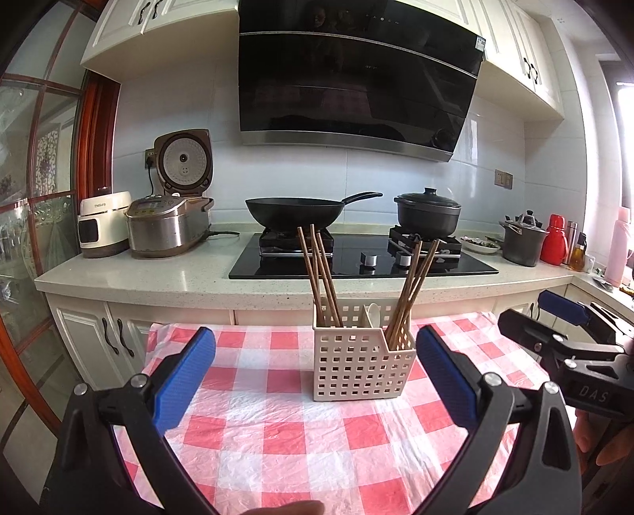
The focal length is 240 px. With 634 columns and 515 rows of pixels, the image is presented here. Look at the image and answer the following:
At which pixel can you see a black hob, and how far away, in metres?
[357,265], 0.655 metres

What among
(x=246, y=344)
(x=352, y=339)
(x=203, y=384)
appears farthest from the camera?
(x=246, y=344)

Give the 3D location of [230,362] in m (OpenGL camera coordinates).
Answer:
(-0.158, -0.189, -0.406)

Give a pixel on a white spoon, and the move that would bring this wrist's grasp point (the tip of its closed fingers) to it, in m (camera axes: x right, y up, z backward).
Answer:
(373,313), offset (0.088, -0.046, -0.230)

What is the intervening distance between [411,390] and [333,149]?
0.93m

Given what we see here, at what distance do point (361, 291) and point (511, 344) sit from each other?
0.41 m

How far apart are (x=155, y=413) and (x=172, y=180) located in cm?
103.1

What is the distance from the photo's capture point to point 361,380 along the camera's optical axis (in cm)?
31.7

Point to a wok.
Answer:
(293,212)

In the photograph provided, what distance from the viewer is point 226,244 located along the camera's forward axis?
0.82m

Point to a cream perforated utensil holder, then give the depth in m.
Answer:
[357, 365], 0.306 m

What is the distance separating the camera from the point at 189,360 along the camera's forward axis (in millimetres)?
88

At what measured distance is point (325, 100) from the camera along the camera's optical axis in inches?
29.10

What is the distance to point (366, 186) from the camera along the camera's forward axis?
3.387 ft

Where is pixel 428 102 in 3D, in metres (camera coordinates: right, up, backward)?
(0.439, 0.616, -0.732)

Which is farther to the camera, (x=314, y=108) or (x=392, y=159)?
(x=392, y=159)

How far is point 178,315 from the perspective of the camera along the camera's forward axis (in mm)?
497

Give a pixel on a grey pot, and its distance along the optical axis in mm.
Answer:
(521, 241), 703 mm

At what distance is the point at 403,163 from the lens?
101.3 cm

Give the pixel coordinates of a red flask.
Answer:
(555, 239)

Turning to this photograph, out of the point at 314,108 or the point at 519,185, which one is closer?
the point at 314,108

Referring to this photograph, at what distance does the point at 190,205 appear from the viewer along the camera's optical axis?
69.8 centimetres

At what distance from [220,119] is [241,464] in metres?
1.12
